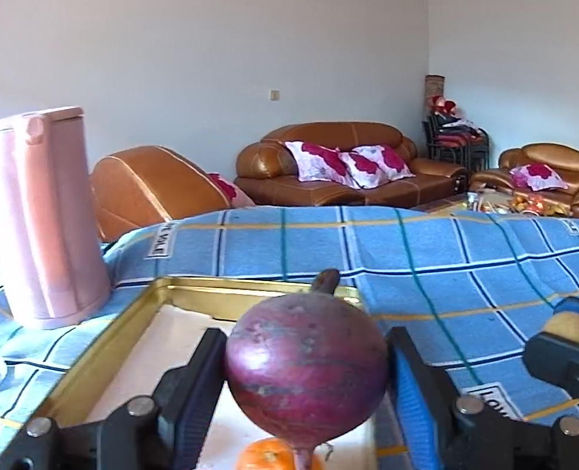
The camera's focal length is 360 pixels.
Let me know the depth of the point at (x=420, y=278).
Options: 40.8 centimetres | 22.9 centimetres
40.8 centimetres
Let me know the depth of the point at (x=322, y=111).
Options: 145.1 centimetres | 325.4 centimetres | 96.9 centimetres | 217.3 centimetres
325.4 centimetres
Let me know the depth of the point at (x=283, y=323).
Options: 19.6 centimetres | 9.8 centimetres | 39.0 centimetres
9.8 centimetres
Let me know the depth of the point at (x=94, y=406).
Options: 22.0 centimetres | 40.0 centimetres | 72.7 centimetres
22.0 centimetres
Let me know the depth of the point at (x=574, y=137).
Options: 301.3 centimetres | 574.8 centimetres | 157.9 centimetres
301.3 centimetres
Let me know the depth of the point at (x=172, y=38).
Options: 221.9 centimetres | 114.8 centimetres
221.9 centimetres
